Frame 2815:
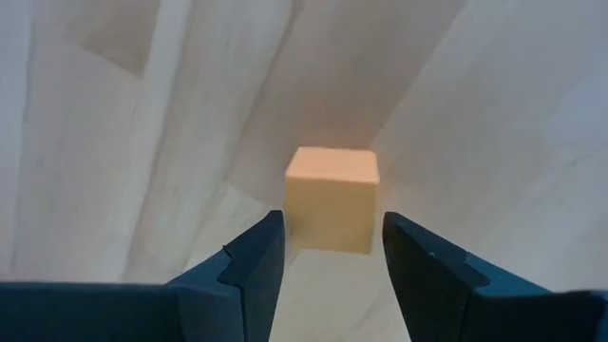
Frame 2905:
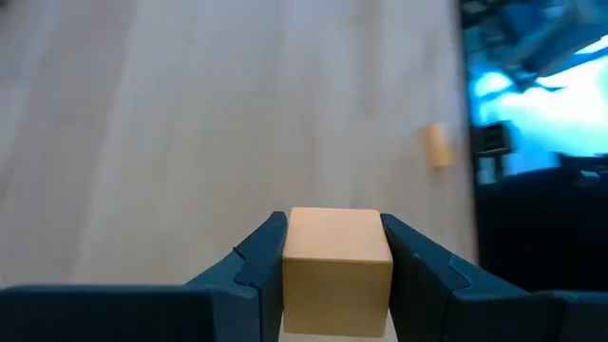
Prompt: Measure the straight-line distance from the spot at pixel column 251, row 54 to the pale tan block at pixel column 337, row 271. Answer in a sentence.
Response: In the real scene, the spot at pixel column 251, row 54 and the pale tan block at pixel column 337, row 271 are separated by 0.281m, point to point.

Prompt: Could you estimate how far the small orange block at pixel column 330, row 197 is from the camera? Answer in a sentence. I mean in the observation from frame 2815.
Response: The distance from the camera to the small orange block at pixel column 330, row 197 is 0.100m.

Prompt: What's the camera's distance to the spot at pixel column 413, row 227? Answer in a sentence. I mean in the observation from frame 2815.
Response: The depth of the spot at pixel column 413, row 227 is 0.089m.

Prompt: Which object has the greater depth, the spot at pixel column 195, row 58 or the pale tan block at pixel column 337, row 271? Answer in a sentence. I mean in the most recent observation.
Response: Checking the spot at pixel column 195, row 58 against the pale tan block at pixel column 337, row 271, the farther from the camera turns out to be the spot at pixel column 195, row 58.

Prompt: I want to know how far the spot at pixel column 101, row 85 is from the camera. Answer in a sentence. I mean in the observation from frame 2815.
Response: The distance from the camera to the spot at pixel column 101, row 85 is 0.129m.

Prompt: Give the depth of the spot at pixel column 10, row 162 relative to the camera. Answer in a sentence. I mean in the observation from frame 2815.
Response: From where the picture was taken, the spot at pixel column 10, row 162 is about 0.152m away.

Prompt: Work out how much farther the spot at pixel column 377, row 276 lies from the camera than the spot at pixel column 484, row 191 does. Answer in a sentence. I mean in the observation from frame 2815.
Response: The spot at pixel column 377, row 276 sits deeper in the scene than the spot at pixel column 484, row 191, by 0.024m.

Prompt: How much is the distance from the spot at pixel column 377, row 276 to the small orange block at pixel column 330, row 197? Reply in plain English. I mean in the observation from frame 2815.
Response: Straight-line distance, the spot at pixel column 377, row 276 to the small orange block at pixel column 330, row 197: 0.067m.

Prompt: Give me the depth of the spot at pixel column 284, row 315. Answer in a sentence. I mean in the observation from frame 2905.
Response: The camera's distance to the spot at pixel column 284, row 315 comes out to 0.074m.

